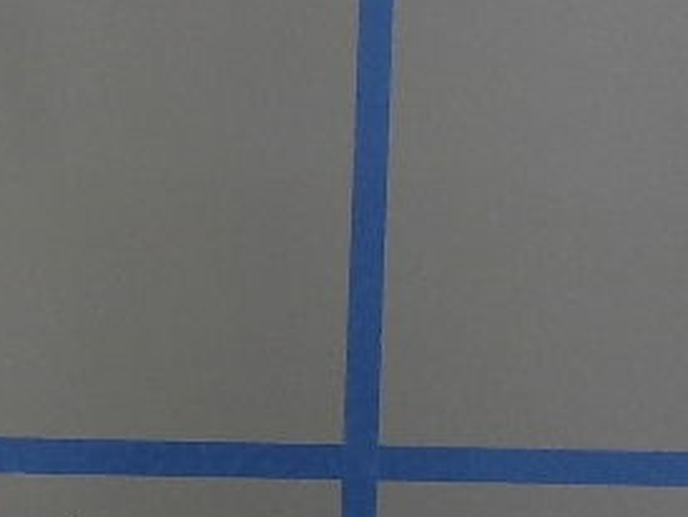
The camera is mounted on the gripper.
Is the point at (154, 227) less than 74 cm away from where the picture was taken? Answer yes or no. yes
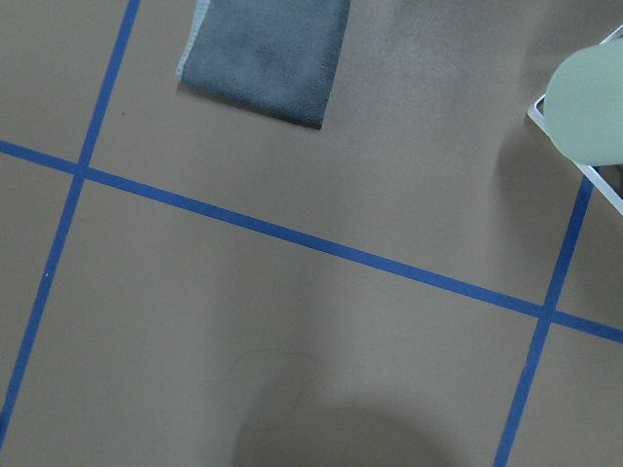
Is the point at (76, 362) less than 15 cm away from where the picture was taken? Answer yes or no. no
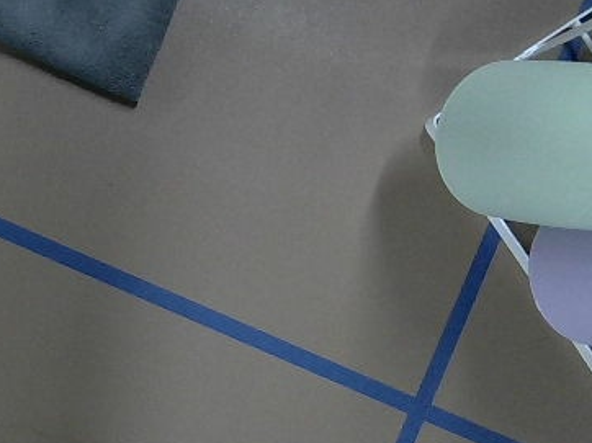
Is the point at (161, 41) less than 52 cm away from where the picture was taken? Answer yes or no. yes
